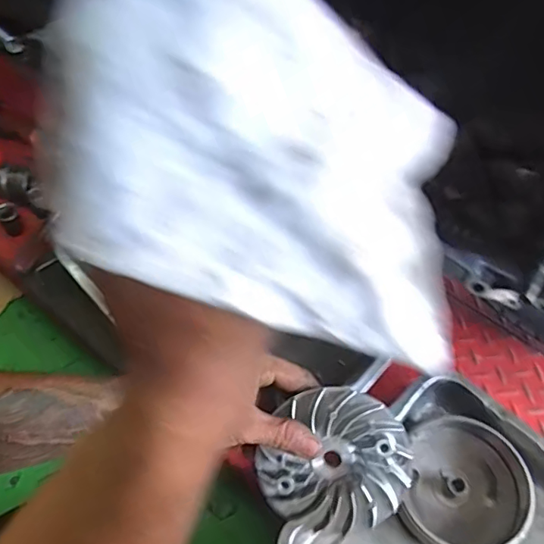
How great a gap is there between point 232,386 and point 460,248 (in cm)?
34.4

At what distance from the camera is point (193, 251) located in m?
0.128

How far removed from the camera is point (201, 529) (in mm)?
638

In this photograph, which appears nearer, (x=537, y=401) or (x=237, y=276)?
(x=237, y=276)

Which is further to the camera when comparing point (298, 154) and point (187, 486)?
point (187, 486)

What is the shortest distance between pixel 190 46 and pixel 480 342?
622mm

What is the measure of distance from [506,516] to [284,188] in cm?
54.6

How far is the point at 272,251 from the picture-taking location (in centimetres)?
13.2

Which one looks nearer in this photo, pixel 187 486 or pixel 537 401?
pixel 187 486

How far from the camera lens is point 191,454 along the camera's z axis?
0.581 ft

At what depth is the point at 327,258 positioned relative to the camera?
13.4 centimetres

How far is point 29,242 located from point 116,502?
1.894 ft

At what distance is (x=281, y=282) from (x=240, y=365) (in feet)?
0.140

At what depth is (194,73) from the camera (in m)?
0.112

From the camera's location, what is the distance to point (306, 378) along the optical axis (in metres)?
0.387

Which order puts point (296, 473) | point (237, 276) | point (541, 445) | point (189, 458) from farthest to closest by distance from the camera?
1. point (541, 445)
2. point (296, 473)
3. point (189, 458)
4. point (237, 276)

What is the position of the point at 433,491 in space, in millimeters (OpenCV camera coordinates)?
(170, 231, 541)

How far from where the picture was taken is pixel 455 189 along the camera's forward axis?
482mm

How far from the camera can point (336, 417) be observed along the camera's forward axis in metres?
0.384

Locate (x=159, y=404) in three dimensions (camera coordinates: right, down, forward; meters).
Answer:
(-0.037, 0.044, 0.164)

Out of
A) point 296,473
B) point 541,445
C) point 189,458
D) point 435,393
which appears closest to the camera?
point 189,458

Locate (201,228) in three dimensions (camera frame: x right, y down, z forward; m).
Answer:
(-0.018, -0.011, 0.127)

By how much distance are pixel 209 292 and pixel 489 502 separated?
53.3 centimetres
